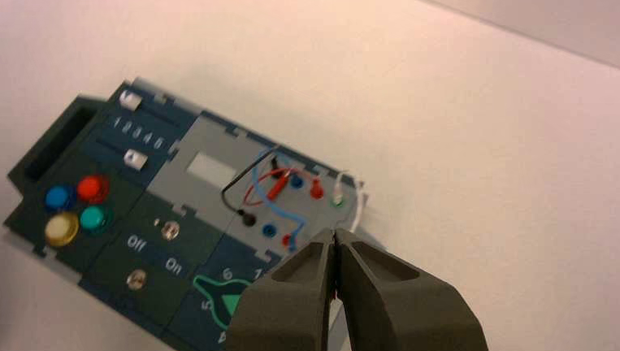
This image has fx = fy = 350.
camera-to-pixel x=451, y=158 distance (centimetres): 44.6
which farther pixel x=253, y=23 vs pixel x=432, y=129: pixel x=253, y=23
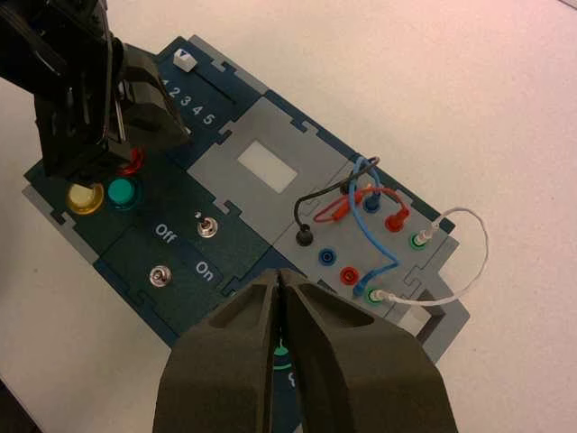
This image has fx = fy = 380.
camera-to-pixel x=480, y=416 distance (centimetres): 34.9
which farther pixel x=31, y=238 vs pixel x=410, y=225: pixel x=31, y=238
